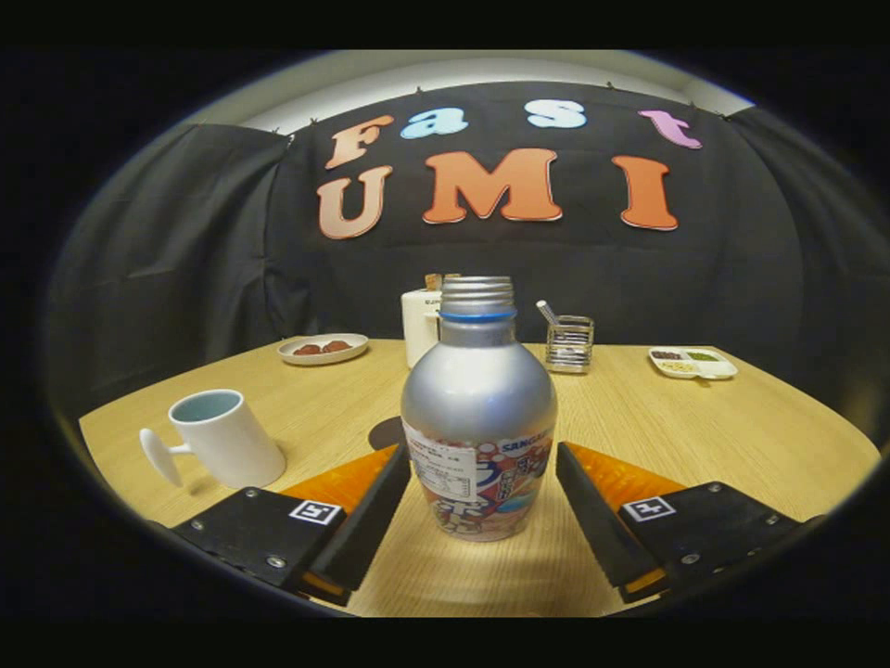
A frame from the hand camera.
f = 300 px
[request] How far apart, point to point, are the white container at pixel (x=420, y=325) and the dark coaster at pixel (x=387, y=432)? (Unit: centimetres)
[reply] approx. 24.6 centimetres
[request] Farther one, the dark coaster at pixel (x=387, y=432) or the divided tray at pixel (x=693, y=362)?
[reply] the divided tray
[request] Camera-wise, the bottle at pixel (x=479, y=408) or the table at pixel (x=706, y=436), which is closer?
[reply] the bottle
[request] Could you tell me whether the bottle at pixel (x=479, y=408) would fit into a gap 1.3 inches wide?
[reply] no
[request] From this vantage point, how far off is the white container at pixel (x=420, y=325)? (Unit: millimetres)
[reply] approx. 499 millimetres
